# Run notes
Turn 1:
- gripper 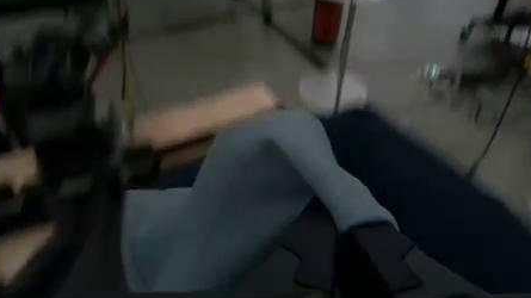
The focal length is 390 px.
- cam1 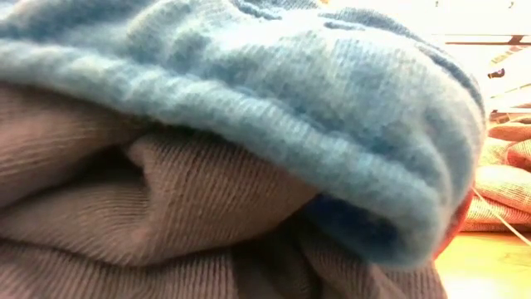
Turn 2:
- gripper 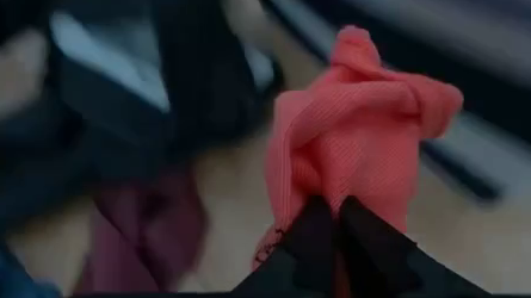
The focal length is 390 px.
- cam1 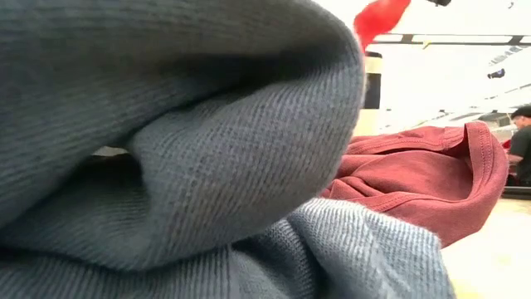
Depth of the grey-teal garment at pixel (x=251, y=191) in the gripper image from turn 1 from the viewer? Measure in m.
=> 0.12
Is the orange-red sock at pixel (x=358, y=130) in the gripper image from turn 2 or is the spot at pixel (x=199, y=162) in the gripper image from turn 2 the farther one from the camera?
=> spot at pixel (x=199, y=162) in the gripper image from turn 2
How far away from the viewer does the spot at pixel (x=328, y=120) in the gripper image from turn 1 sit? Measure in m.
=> 0.44
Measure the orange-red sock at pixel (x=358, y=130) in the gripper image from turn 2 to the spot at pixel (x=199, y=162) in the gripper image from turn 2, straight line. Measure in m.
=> 0.32
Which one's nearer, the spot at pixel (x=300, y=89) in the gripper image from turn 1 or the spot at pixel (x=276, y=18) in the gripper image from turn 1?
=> spot at pixel (x=300, y=89) in the gripper image from turn 1
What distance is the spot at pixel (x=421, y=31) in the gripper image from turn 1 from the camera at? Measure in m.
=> 2.63
